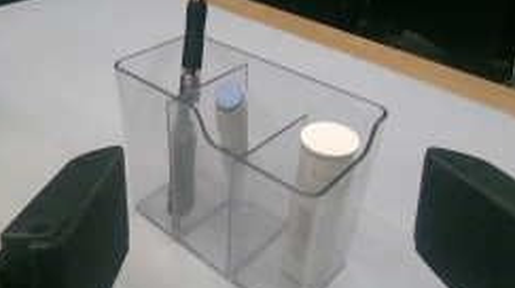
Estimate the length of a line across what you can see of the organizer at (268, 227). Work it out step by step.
Physical span: about 11.4 cm
Opposite edges: (196, 253), (270, 61)
Span in the image = sqrt((270 - 196)^2 + (253 - 61)^2) = 206 px
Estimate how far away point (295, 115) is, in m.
0.247
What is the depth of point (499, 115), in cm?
40.6
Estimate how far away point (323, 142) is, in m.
0.210
